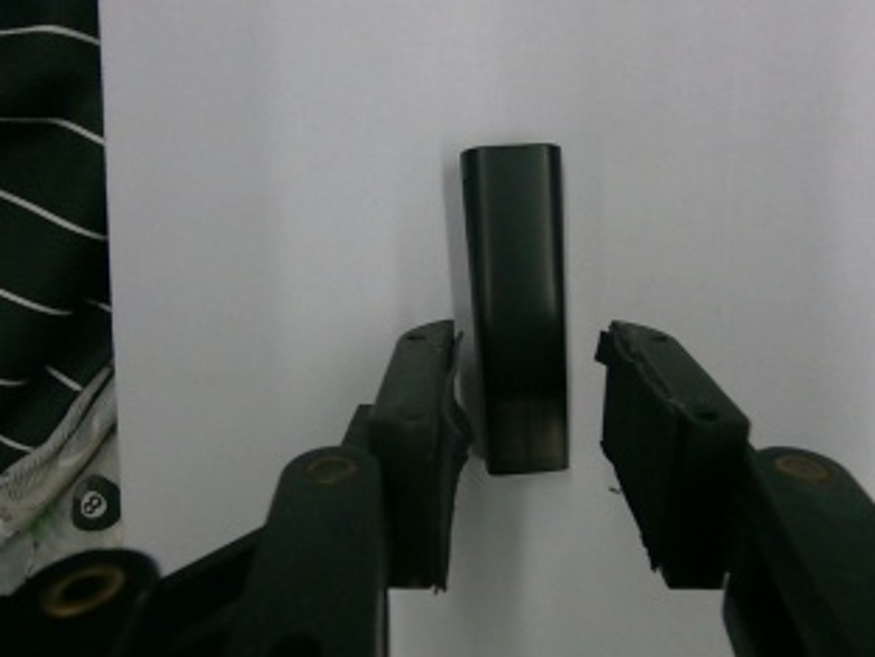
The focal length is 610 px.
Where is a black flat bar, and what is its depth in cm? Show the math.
Position in the image: (514, 299)
Edge pixels: (506, 147), (515, 473)
Size in pixels = √((515 − 506)² + (473 − 147)²) = 326 px
Actual size ≈ 6.1 cm
Distance from the camera = focal length × actual size / size in pixels = 610 × 6.1 / 326 = 11.4 cm
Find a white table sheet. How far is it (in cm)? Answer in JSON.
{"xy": [797, 169], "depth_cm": 12.2}
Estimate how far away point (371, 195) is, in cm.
11.8
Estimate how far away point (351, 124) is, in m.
0.116
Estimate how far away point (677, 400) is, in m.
0.073
